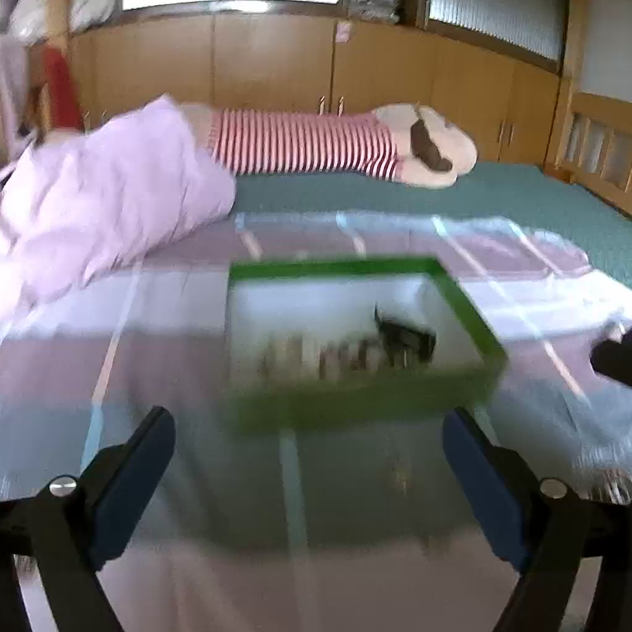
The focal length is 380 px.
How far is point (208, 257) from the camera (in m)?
0.60
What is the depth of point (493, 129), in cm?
126.5
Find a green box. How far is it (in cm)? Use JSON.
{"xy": [329, 301], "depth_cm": 49.5}
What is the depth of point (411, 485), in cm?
30.4
